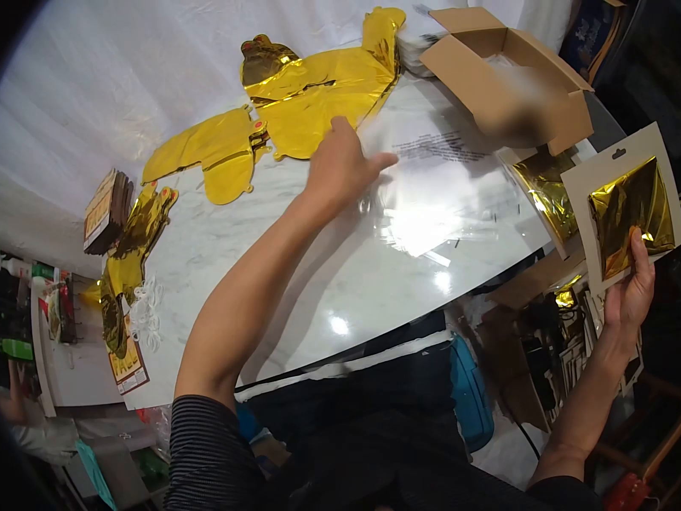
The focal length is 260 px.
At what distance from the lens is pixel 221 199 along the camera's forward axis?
0.429 m

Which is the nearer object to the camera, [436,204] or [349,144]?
[349,144]

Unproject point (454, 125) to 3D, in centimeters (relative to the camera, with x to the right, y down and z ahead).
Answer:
(18.2, -21.2, 35.7)

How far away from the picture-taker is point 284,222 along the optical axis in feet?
0.855

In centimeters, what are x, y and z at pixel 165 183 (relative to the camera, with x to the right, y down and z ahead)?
(-41.8, -16.3, 49.8)

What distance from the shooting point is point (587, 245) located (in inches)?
7.52

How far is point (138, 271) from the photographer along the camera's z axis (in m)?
0.451

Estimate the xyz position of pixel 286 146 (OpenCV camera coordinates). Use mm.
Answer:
(-96, -186, 417)

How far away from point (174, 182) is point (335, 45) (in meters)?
0.488

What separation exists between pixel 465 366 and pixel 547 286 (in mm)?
308

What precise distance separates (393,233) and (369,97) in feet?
0.863

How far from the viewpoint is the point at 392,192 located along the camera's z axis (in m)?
0.353

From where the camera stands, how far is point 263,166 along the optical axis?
42.9 cm

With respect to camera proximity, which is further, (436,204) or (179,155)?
(179,155)

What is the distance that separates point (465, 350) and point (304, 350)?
421 millimetres

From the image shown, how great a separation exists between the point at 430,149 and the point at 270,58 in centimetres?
42.8

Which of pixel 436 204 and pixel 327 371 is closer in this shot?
pixel 436 204

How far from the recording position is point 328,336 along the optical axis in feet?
1.096

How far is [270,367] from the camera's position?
34.4 centimetres

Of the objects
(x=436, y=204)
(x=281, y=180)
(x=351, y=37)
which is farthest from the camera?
(x=351, y=37)

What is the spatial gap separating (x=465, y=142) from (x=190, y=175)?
1.743 ft

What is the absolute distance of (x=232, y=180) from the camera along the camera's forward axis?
0.427 meters

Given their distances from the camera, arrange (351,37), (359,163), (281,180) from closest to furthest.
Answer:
1. (359,163)
2. (281,180)
3. (351,37)
